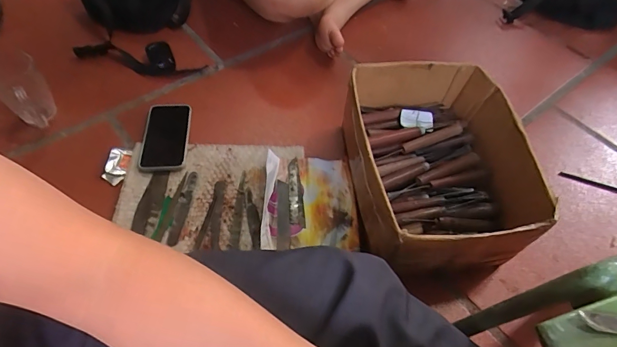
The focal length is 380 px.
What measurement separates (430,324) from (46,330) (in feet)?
1.044

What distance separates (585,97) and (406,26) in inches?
17.45

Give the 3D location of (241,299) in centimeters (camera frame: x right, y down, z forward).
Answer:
(-4.8, 9.1, 27.4)

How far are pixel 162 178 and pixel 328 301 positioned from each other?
1.456 feet

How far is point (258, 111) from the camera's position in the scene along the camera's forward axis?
2.497ft

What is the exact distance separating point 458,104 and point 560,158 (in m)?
0.225

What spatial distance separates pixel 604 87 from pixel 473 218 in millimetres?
565

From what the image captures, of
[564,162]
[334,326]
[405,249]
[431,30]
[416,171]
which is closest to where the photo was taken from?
[334,326]

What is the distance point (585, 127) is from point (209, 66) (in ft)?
2.598

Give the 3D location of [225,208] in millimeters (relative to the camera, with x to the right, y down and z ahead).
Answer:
(-137, 58, 628)

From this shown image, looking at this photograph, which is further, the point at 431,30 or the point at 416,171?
the point at 431,30

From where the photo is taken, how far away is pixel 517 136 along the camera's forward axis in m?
0.584

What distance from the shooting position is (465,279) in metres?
0.580

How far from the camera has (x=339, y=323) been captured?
0.303m

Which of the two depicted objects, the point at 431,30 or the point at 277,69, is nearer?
the point at 277,69

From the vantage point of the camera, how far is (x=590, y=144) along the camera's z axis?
0.754 meters

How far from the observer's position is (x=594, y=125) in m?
0.793

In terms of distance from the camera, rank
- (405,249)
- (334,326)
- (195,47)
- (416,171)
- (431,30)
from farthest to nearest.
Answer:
(431,30) → (195,47) → (416,171) → (405,249) → (334,326)

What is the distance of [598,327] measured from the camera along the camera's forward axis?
0.979ft

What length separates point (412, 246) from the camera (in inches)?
18.74

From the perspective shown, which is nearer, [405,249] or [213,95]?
[405,249]

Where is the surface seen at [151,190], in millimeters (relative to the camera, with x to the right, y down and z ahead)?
(-264, 28, 641)

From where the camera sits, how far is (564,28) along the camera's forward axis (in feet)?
3.100
